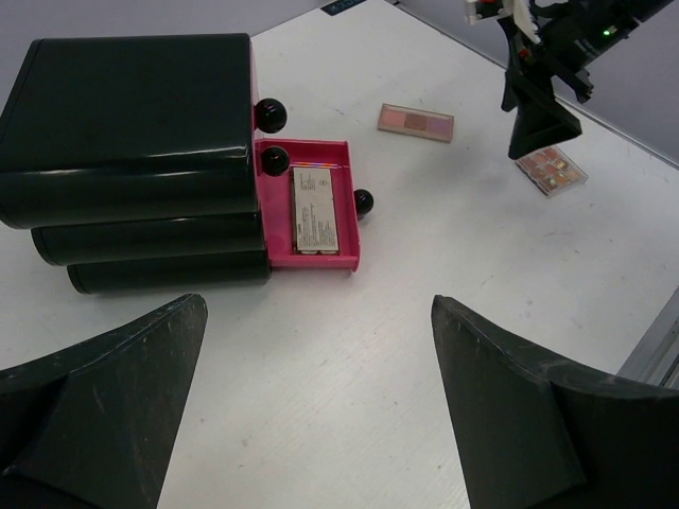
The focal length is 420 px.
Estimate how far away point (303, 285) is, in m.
0.457
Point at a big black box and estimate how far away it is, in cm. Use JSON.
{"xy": [127, 106], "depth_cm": 32.7}
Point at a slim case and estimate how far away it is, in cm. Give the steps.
Location: (316, 210)
Endpoints: (294, 210), (333, 209)
Size in pixels = sqrt((333 - 294)^2 + (210 - 209)^2) = 39 px
Actual size: about 4.5 cm
Distance from the camera = focal length * actual size / size in pixels = 420 * 4.5 / 39 = 48.5 cm
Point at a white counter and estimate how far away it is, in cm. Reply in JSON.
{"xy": [350, 371], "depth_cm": 41.0}
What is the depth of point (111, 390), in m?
0.089
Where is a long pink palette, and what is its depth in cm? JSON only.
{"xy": [416, 122], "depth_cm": 58.7}
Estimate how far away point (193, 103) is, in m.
0.331
